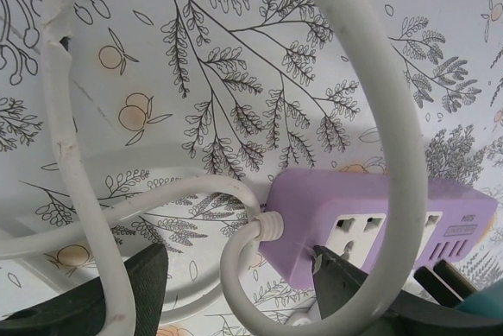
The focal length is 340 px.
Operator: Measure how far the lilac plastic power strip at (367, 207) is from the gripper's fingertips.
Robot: 6 cm
